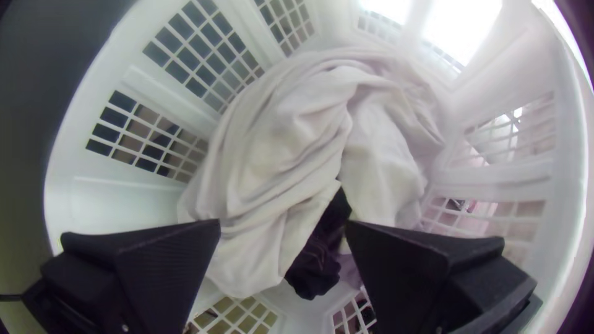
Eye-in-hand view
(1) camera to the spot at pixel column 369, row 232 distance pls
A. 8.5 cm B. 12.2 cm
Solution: A.
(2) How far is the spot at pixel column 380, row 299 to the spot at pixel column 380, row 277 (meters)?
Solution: 0.010 m.
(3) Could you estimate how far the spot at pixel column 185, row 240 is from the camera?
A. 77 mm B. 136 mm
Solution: A.
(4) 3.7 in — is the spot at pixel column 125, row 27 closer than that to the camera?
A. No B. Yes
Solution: A.
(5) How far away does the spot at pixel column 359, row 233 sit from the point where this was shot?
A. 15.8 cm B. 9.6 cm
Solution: B.
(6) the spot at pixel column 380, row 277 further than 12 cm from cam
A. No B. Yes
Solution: A.
